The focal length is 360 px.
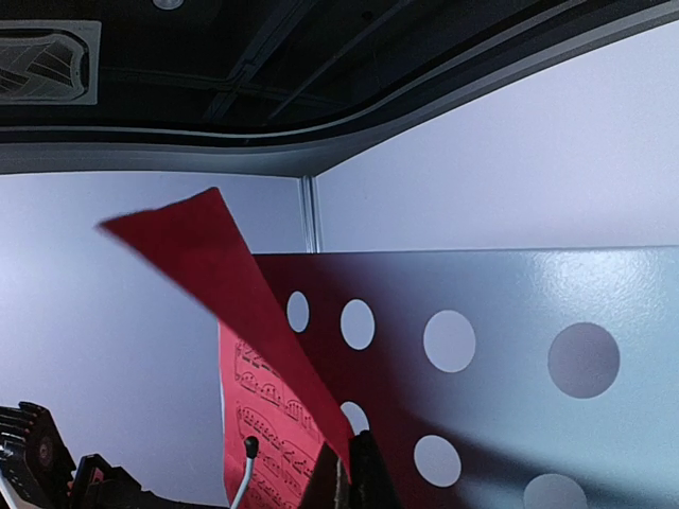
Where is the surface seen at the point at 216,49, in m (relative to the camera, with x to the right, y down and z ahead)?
(-1.078, -1.710, 2.573)

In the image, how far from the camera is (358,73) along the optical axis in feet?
10.05

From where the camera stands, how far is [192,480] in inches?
23.92

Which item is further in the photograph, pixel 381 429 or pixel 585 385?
pixel 381 429

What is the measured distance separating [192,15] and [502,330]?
3.00m

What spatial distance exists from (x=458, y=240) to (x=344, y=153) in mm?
2988

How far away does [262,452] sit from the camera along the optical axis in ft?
0.47

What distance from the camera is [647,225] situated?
29.5cm

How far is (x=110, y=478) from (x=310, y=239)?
2.379 feet

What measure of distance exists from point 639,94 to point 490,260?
388 mm

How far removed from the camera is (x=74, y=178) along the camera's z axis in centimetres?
54.6

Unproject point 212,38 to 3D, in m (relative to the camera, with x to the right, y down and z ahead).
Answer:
(-1.121, -1.812, 2.545)

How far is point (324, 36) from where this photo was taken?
8.594 ft

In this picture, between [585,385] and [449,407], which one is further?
[449,407]

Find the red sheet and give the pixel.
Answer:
[218,266]

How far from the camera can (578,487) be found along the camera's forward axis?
0.224 feet

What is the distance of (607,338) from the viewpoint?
6.8 cm

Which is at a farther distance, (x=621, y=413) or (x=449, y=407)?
(x=449, y=407)

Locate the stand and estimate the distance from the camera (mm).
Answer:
[499,319], 91 mm
